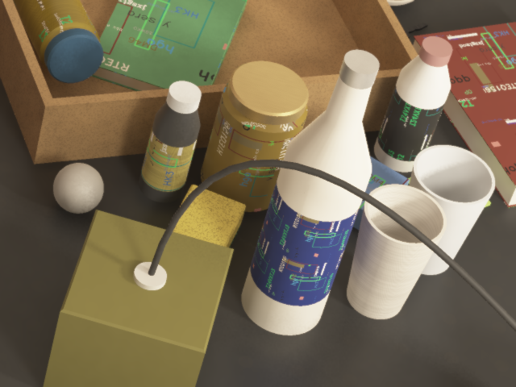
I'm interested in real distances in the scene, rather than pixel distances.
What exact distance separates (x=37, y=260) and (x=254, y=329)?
207 mm

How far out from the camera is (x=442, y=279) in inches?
79.70

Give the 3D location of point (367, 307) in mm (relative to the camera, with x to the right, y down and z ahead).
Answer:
(101, 105, 1959)

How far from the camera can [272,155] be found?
1974 millimetres

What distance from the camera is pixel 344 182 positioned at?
5.586 feet

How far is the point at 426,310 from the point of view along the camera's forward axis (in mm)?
1990

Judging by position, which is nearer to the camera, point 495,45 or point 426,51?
point 426,51

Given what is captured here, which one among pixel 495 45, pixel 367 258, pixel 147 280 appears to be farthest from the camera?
pixel 495 45

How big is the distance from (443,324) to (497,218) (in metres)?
0.17

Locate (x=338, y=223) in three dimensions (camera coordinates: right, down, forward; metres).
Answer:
(0.069, 0.026, 1.835)

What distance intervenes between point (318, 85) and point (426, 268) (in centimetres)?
21.2

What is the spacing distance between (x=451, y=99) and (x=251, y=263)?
14.39 inches

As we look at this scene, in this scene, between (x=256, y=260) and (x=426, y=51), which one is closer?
(x=256, y=260)

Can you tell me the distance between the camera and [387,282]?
1926 mm

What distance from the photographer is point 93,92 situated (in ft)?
6.89

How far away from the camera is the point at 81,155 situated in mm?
2030

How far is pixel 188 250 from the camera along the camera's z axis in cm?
183.2

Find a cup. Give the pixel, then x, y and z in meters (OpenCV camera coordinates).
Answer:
(392, 250), at (0.120, 0.051, 1.892)
